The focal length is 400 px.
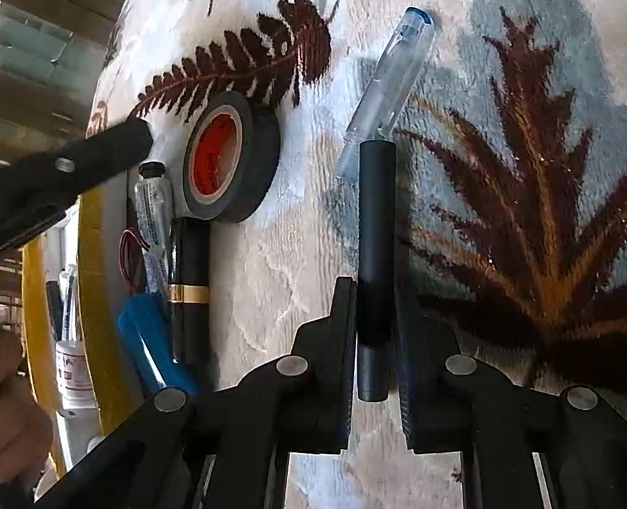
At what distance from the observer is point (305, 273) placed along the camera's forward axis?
0.488 feet

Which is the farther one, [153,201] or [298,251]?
[153,201]

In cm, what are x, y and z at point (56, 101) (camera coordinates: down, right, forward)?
(-68.4, -131.4, 156.8)

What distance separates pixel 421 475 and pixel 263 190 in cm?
12.7

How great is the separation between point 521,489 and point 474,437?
13mm

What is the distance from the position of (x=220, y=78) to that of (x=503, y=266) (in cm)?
17.6

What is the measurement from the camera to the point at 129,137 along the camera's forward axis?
145 mm

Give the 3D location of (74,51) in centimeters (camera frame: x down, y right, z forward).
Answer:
(-76.7, -102.1, 126.3)

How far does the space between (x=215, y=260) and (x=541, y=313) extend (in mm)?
148

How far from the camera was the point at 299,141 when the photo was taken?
0.157m

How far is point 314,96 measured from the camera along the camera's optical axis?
0.152m

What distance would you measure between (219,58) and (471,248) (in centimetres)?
17.5

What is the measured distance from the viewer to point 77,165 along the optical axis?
0.447 ft

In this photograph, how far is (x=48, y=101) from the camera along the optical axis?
5.116 ft

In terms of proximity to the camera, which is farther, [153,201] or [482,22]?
[153,201]

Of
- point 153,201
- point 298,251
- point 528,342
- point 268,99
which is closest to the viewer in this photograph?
point 528,342

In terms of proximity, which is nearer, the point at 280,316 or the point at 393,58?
the point at 393,58

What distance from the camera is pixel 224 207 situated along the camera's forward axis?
0.554ft

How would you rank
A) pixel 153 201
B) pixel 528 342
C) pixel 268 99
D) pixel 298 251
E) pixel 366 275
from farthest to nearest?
pixel 153 201 > pixel 268 99 > pixel 298 251 > pixel 366 275 > pixel 528 342

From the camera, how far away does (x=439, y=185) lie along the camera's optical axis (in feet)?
0.379

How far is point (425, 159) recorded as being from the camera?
4.69 inches

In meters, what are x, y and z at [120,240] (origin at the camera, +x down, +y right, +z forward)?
(-0.005, -0.134, 0.251)

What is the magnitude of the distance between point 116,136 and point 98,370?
14.7cm
